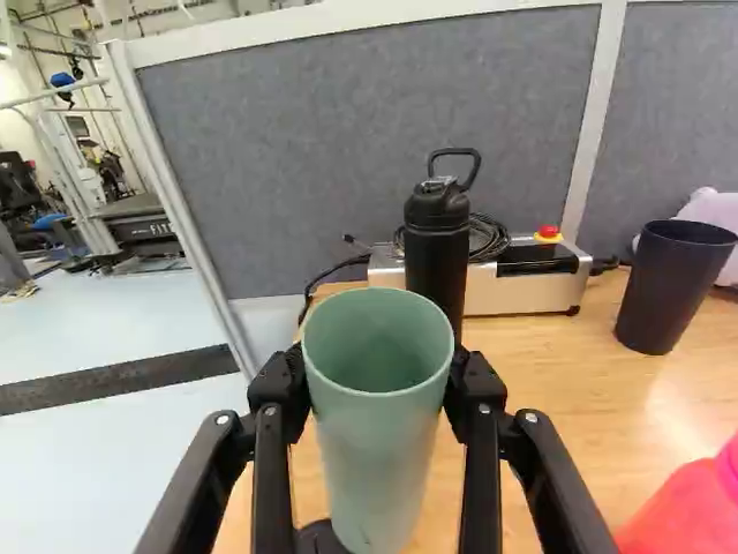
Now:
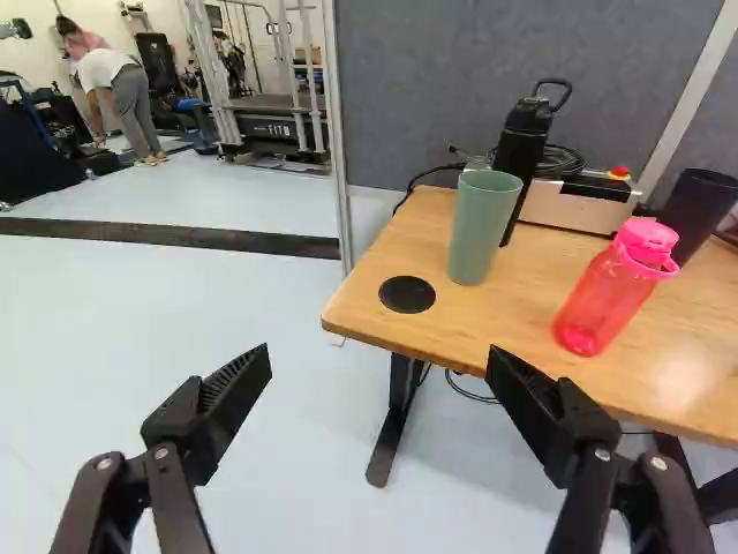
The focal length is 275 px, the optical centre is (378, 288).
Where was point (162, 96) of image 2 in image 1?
[19, 216]
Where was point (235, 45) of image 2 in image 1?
[108, 150]
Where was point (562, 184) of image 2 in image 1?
[496, 265]
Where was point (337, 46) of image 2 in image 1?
[163, 144]
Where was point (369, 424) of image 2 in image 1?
out of view
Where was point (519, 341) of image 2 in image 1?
out of view
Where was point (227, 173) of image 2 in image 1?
[105, 289]
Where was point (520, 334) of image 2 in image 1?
out of view
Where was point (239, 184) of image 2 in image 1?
[120, 299]
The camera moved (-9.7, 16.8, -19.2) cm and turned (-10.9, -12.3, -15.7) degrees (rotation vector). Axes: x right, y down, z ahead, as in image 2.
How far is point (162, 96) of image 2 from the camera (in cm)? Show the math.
In image 1: (19, 216)
Lens distortion: too large to triangulate
Depth ≈ 441.2 cm
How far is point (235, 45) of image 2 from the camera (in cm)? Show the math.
In image 1: (108, 150)
Lens distortion: small
Corrected for the turn = (108, 150) rotated by (10.9, 12.3, 15.7) degrees = (228, 45)
Disparity in x = 228 - 235 = -7 px, too small to triangulate
Depth ≈ 565.1 cm
